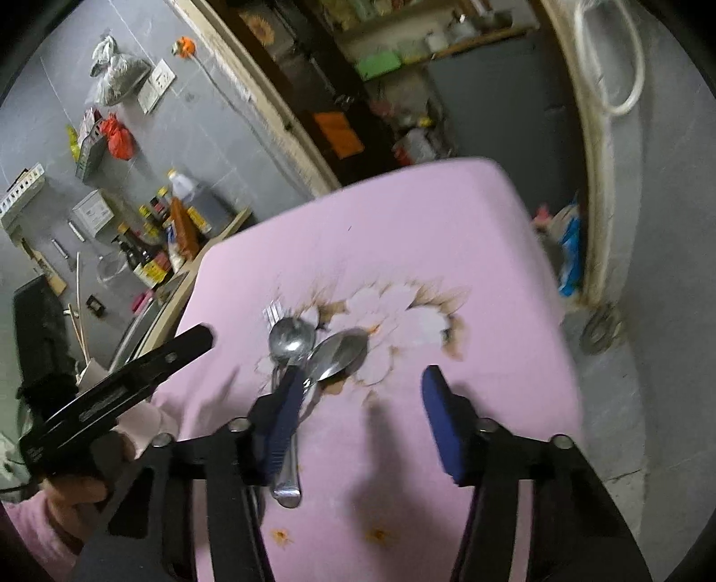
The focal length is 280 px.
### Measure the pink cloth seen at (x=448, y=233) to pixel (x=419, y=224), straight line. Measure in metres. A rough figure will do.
That's roughly 0.04 m.

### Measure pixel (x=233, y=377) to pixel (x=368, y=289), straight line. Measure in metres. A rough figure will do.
That's roughly 0.16 m.

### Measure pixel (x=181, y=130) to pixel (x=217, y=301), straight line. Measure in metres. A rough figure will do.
That's roughly 0.58 m.

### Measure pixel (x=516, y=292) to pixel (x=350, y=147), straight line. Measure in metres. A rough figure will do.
That's roughly 1.36 m.

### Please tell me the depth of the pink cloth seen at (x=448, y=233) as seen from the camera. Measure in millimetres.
Somewhere near 219 mm.

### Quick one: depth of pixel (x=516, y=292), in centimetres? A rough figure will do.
Looks like 15 cm.

